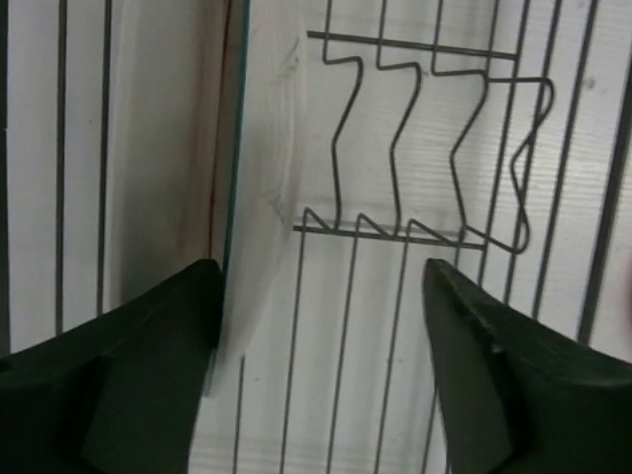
Query: Does the surface at (46, 166) fall at a range of less than 20 in from the camera? Write 1 for yes and 0 for no.
Result: 1
Query: Is it the case that the surface at (218, 407) is closer to the camera than the surface at (472, 74)? Write 1 for yes and 0 for no.
Result: 0
Query: In this picture, how far from the camera is the surface at (440, 232) (inches)?
Result: 12.5 in
